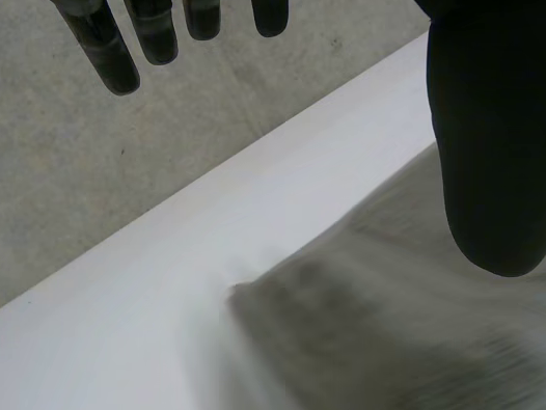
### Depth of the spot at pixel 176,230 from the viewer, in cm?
Around 51.4 centimetres.

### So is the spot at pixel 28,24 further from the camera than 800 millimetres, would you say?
No.

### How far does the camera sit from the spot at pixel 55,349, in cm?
Around 40.3 centimetres.

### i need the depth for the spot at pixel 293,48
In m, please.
Around 0.705 metres.

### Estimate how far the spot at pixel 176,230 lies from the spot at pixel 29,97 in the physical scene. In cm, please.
Around 28.8 centimetres.

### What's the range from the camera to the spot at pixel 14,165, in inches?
Around 22.7 inches.

